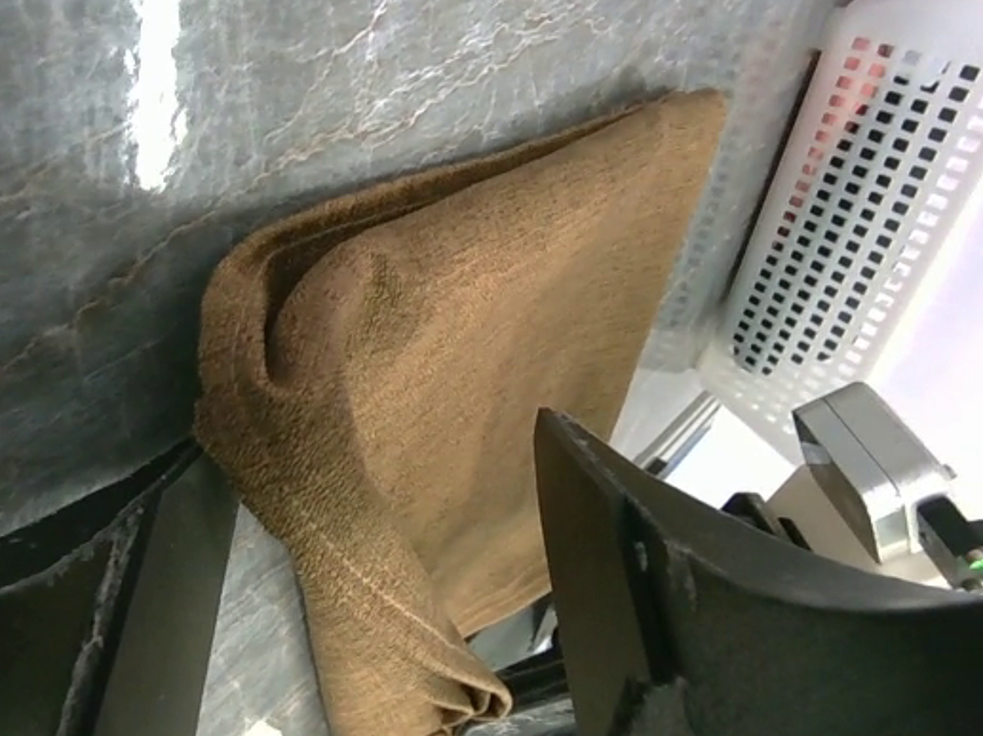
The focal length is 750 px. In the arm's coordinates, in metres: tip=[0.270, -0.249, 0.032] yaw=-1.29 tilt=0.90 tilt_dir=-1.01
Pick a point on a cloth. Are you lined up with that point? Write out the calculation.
Cloth: pixel (390, 329)
Where the gripper would land, going straight down: (293, 376)
Offset right in the picture ≈ 0.016 m
Offset up in the picture ≈ 0.011 m
Picture right, in the arm's axes = (cos(yaw), sin(yaw)) = (cos(-1.29), sin(-1.29)) = (0.277, -0.961)
Picture up, in the arm's axes = (-sin(yaw), cos(yaw)) = (0.961, 0.277)
Move = offset right * picture right + offset up * picture up = 0.016 * (0.277, -0.961) + 0.011 * (0.961, 0.277) = (0.015, -0.012) m
New position = tip + move = (0.270, -0.249) + (0.015, -0.012) = (0.285, -0.261) m
Length of the move = sqrt(0.015^2 + (-0.012)^2) = 0.019 m
Lined up (within 0.02 m)? 0.019 < 0.02, so yes
